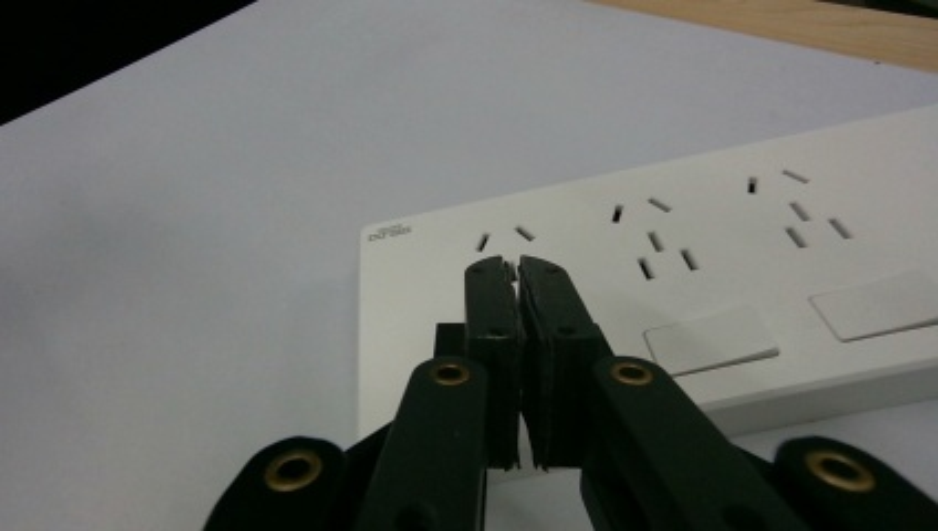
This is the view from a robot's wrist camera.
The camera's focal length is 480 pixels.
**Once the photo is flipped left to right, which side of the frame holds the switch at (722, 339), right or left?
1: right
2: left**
2

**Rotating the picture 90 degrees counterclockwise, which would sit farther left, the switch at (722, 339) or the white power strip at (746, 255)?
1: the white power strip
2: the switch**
1

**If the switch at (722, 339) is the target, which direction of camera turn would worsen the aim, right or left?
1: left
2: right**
1

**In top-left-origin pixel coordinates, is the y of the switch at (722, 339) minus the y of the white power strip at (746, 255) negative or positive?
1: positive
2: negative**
1

